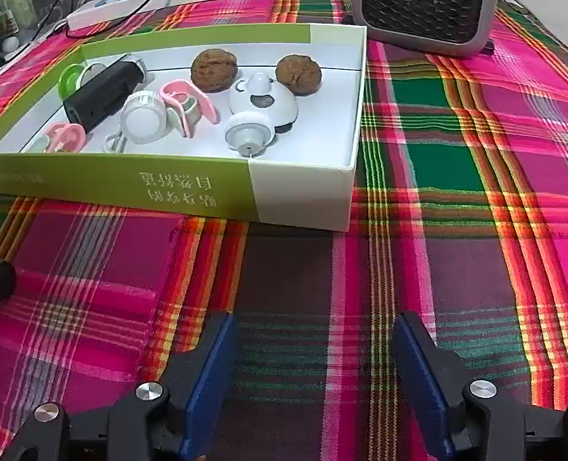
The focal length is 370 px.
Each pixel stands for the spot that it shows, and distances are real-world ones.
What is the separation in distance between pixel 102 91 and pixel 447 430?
0.255 metres

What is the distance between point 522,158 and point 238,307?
0.565 feet

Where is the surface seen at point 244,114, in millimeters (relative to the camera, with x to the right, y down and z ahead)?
(-21, -59, 178)

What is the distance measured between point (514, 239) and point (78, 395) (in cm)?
19.4

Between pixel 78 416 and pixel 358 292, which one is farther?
pixel 358 292

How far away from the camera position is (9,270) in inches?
5.60

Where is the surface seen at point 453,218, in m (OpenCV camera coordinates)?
(0.076, -0.005, 0.151)

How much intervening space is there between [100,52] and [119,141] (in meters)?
0.130

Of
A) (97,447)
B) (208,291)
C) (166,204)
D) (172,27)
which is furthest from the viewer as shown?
(172,27)

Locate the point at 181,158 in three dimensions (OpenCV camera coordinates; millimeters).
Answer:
(-40, -28, 135)

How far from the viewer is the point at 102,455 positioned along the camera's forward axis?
0.064 metres

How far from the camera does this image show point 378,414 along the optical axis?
0.104 m

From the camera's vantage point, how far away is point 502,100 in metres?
0.212

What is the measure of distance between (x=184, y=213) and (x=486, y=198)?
0.143 m

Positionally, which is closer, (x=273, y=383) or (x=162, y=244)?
(x=273, y=383)

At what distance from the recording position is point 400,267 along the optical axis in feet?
0.454

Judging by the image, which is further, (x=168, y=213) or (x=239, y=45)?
(x=239, y=45)

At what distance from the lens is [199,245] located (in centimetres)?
15.3

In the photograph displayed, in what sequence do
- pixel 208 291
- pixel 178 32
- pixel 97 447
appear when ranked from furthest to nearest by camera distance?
pixel 178 32 > pixel 208 291 > pixel 97 447

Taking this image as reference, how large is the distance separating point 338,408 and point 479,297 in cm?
6.9

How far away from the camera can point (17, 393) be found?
112 mm

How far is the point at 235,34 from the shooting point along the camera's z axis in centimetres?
23.1

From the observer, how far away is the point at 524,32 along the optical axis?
0.320m
